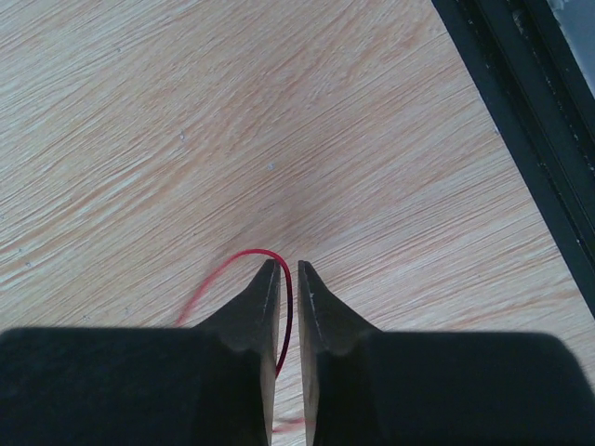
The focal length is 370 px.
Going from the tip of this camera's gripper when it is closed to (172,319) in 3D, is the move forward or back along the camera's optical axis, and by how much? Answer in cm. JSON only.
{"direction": "forward", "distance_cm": 2.3}

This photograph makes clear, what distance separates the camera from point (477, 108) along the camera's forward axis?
154 millimetres

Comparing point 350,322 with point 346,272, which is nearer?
point 350,322

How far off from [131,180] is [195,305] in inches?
2.50

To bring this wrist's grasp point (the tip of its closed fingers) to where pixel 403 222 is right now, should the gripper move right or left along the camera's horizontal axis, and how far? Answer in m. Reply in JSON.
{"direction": "right", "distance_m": 0.052}

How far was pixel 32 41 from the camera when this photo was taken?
154 mm

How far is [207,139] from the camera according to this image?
0.520 ft

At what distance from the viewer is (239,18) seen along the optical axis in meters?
0.15

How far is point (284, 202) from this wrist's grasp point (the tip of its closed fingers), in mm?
31

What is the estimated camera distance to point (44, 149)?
0.527 feet

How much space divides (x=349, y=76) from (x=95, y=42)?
0.11 m

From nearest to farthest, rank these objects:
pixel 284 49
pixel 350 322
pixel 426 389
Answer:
pixel 426 389 < pixel 350 322 < pixel 284 49

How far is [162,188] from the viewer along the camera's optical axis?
162mm

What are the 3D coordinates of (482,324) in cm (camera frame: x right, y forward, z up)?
(8.5, 16.9, -4.6)

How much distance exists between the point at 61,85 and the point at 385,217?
15.2 cm

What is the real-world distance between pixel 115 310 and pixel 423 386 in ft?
0.57

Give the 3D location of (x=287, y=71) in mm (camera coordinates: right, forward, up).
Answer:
(-5, 153, 65)

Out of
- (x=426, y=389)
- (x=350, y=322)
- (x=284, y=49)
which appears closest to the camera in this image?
(x=426, y=389)

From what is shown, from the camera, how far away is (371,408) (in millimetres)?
35

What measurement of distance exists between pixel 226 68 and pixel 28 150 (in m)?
0.10

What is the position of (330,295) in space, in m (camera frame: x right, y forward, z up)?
(0.009, 0.104, -0.020)

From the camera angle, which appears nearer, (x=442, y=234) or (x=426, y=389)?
(x=426, y=389)

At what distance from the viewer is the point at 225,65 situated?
15.4cm

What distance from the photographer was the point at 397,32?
150mm

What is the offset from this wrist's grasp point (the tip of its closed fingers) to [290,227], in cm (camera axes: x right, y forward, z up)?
(0.2, 1.5, 1.7)

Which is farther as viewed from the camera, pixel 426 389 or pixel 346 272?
pixel 346 272

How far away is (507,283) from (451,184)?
0.05 meters
